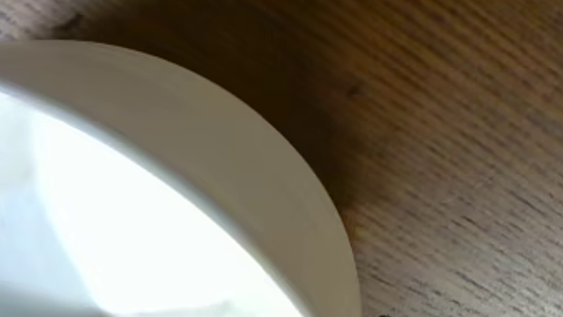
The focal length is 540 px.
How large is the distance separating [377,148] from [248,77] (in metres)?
0.028

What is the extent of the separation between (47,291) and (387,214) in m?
0.083

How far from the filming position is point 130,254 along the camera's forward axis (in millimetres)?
129

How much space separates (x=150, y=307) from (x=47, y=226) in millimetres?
30

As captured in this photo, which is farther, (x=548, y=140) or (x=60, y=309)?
(x=60, y=309)

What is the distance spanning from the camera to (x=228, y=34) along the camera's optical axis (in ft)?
0.329

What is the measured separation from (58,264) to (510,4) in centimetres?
11.3

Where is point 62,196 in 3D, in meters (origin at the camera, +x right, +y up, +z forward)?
(-0.046, -0.008, 0.125)

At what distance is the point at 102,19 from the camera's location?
105 mm

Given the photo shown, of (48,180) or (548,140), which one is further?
(48,180)

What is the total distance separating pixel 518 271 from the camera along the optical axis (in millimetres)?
107

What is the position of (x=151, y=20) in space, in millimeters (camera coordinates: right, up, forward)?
(-23, 25, 103)

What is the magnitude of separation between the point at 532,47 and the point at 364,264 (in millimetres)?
57

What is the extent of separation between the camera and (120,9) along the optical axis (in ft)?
0.340

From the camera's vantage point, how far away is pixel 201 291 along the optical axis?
0.423 feet

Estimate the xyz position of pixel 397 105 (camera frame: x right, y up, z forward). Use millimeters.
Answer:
(22, 10, 98)

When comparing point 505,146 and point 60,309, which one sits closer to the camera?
point 505,146

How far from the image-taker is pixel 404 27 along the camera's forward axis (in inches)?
3.60

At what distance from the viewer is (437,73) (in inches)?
3.68

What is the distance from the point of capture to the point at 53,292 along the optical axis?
0.447ft
